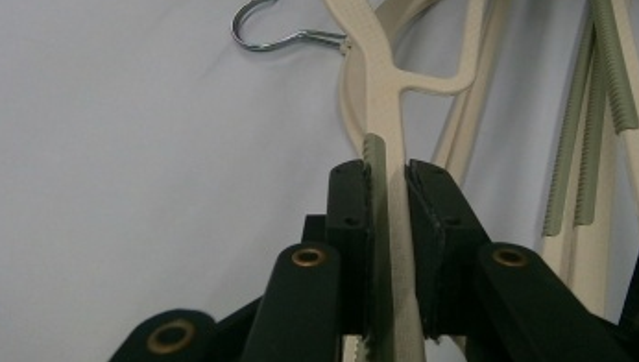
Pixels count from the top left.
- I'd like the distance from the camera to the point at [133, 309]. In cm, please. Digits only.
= 18.1
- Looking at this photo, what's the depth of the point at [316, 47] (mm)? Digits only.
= 229
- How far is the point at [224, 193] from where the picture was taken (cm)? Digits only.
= 19.8
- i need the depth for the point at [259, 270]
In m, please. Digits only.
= 0.177
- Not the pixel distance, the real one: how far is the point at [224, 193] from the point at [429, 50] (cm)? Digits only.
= 13.1
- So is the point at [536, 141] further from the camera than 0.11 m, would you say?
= yes
